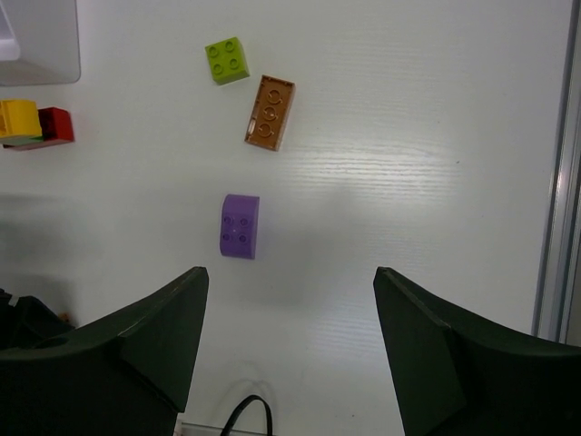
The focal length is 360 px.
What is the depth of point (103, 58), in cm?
35.7
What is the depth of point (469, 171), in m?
0.325
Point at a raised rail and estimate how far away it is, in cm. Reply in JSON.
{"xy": [559, 163], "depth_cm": 31.6}
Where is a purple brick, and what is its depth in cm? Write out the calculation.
Location: (241, 225)
Edge pixels: (236, 257), (241, 196)
Apparent size = √((241 - 236)² + (257 - 196)²) = 61 px
Real size ≈ 5.9 cm
Depth = focal length × real size / apparent size = 360 × 5.9 / 61 = 34.8 cm
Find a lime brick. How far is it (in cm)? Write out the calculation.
Location: (227, 60)
Edge pixels: (210, 66), (244, 56)
Apparent size = √((244 - 210)² + (66 - 56)²) = 35 px
Real size ≈ 3.3 cm
Depth = focal length × real size / apparent size = 360 × 3.3 / 35 = 33.9 cm
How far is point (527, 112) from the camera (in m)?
0.314
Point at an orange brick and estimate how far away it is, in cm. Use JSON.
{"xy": [269, 112], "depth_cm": 33.5}
